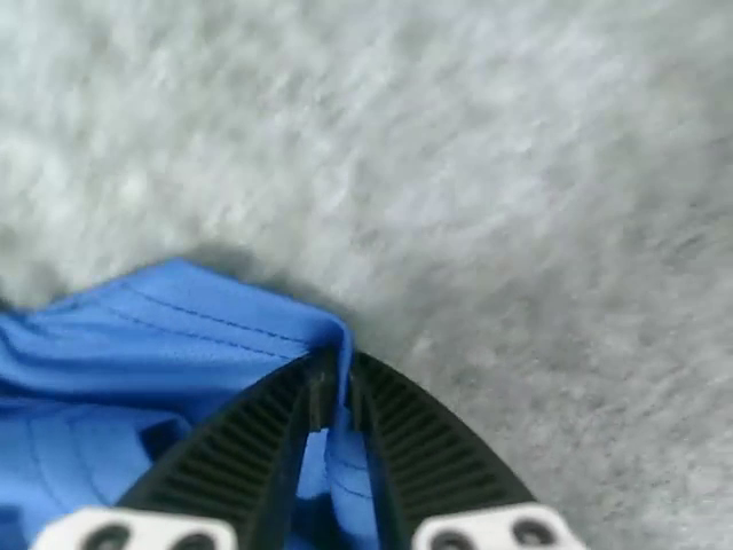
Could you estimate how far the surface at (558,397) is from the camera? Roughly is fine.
About 13 cm from the camera.
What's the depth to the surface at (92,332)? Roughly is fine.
It's roughly 11 cm from the lens.
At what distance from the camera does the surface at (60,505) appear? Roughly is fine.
About 11 cm.
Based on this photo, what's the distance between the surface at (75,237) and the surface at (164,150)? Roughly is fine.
Just about 3 cm.
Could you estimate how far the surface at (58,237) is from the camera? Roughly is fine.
Close to 11 cm.
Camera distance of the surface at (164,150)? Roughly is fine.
The surface at (164,150) sits about 10 cm away.
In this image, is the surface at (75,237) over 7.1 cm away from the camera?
Yes
